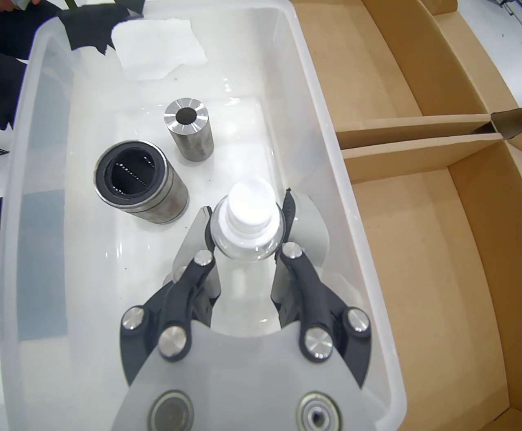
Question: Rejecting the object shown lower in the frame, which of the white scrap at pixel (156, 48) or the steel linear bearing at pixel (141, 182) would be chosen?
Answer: the white scrap

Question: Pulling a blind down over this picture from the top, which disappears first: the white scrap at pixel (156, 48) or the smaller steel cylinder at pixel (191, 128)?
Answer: the white scrap

